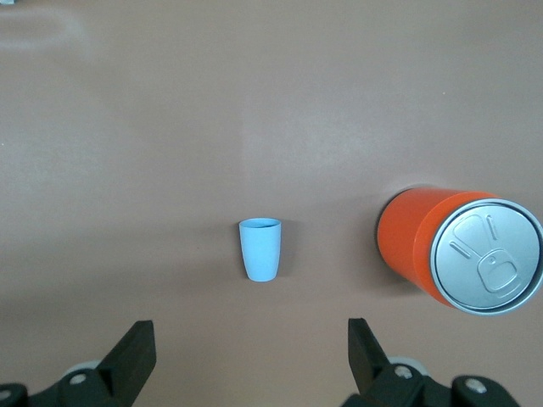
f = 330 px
To bring the tool in line with the brushed grey metal lid, nudge it right.
In the pointing direction, the distance still to close between the jaws and the orange can is 28.3 cm.
To line the gripper up with the orange can, it needs to move 28.1 cm to the right.
The gap from the gripper tips to the light-blue cup is around 42.4 cm.
The axial distance from the jaws to the brushed grey metal lid is 28.3 cm.
